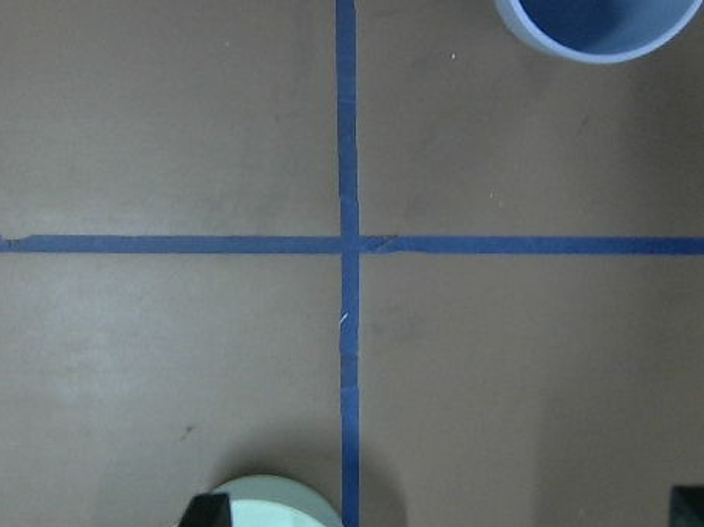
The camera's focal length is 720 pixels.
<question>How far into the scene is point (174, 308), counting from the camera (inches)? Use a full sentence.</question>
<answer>The camera is separated from point (174, 308) by 15.9 inches.</answer>
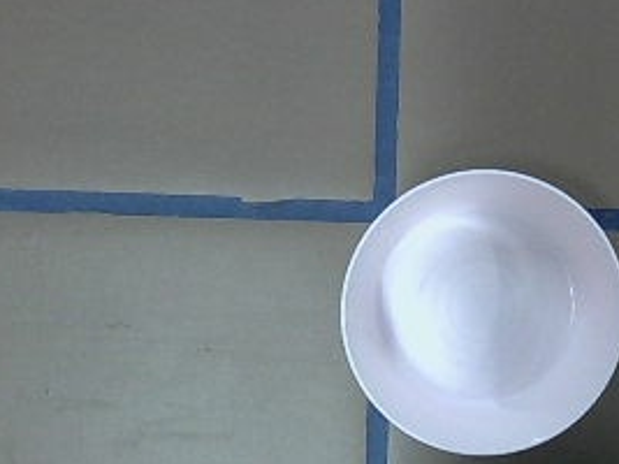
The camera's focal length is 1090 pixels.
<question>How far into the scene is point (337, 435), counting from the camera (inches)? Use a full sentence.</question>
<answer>The camera is separated from point (337, 435) by 19.7 inches.</answer>
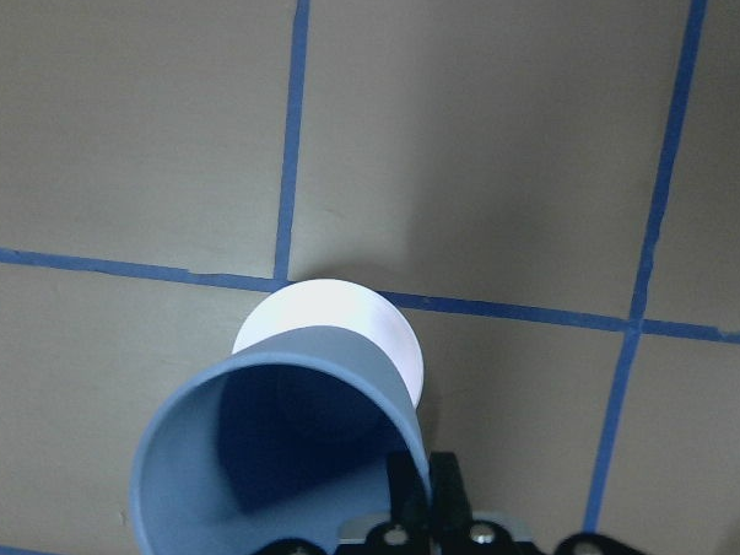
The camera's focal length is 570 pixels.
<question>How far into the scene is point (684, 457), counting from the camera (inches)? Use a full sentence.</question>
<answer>The camera is separated from point (684, 457) by 16.0 inches.</answer>
